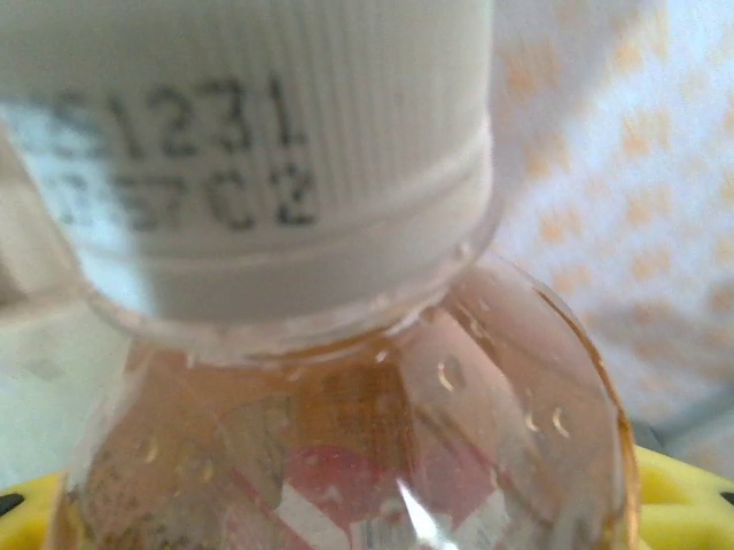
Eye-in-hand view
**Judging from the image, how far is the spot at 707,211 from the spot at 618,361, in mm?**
approx 278 mm

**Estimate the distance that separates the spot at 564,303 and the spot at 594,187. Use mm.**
It comes to 180 mm.

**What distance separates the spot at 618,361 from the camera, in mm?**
I'd say 689 mm.

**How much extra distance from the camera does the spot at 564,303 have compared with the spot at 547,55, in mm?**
Estimated 212 mm.

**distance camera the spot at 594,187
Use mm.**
That's 480 mm.

